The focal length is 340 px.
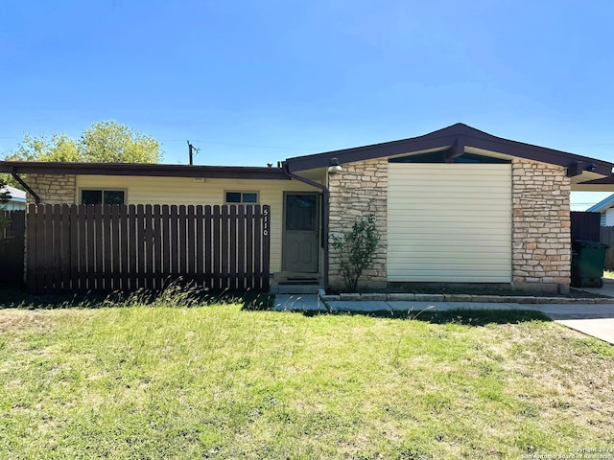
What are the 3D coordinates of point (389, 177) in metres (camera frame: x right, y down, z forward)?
(1.79, -1.12, 7.35)

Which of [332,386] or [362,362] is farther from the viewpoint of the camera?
[362,362]

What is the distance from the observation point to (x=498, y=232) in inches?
291

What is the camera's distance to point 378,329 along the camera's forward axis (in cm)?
458

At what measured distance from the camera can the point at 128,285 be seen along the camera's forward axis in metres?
6.71

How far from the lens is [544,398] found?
9.40ft

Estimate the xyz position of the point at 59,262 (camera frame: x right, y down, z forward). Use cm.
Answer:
(-478, 62, 659)

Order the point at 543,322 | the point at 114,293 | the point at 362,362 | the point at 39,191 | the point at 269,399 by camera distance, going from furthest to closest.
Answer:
the point at 39,191, the point at 114,293, the point at 543,322, the point at 362,362, the point at 269,399

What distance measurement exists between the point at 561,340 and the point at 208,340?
172 inches

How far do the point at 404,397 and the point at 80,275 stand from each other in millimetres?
6476

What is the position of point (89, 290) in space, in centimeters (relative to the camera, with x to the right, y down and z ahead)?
(-419, 118, 659)

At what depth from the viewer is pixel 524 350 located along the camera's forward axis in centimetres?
396

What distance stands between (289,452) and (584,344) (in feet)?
13.4

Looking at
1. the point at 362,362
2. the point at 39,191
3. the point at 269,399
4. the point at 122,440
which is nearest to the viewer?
the point at 122,440

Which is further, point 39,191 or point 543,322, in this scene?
point 39,191

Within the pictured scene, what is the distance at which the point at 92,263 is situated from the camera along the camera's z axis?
668cm

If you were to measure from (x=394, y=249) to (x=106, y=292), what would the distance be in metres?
5.86

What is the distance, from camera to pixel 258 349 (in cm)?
378

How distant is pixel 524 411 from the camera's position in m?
2.63

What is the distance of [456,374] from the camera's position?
3256mm

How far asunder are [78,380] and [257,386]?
1569 mm

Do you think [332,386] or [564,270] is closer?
[332,386]

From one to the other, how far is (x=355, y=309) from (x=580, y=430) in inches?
140
